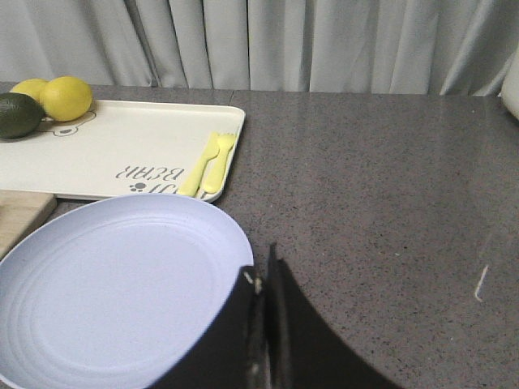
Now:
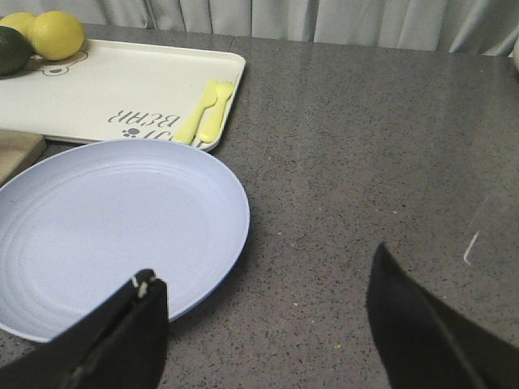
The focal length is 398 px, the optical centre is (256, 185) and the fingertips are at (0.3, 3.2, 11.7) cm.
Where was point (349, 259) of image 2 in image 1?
[354, 304]
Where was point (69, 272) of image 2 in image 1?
[79, 329]
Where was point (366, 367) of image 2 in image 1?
out of view
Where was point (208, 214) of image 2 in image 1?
[214, 264]
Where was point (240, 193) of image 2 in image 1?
[244, 241]
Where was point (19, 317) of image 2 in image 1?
[31, 376]
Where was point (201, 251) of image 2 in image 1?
[207, 301]
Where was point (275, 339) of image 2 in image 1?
out of view
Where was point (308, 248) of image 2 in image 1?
[313, 294]
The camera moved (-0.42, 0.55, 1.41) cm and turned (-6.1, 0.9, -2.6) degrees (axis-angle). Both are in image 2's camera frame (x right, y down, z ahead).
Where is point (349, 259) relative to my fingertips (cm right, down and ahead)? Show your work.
Same point in image 1: (354, 304)
Lens distortion: small
Without the rotation = (354, 304) rotated by (6.1, -0.9, 2.6) degrees = (341, 263)
Parallax in x = 341 - 349 = -8 px, too small to triangulate
Estimated depth ≈ 34.8 cm
Right of the camera = (x - centre x) * depth / focal length = (349 - 256) * 34.8 / 398 = 8.1 cm
Down from the camera = (y - centre y) * depth / focal length = (259 - 185) * 34.8 / 398 = 6.5 cm
Offset = (right, down, depth) - fingertips = (8.1, 6.5, 34.8) - (0.3, 3.2, 11.7) = (7.8, 3.3, 23.1) cm
Between the fingers? no
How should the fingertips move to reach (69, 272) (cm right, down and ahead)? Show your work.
Same point in image 1: (79, 329)
Lens distortion: small
Without the rotation = (79, 329) rotated by (6.1, -0.9, 2.6) degrees = (72, 276)
Parallax in y = 276 - 272 = 4 px, too small to triangulate
Estimated depth ≈ 33.1 cm
Right of the camera ≈ -15.4 cm
Down from the camera ≈ 7.2 cm
Offset = (right, down, depth) - fingertips = (-15.4, 7.2, 33.1) - (0.3, 3.2, 11.7) = (-15.7, 4.0, 21.4) cm
Between the fingers? no
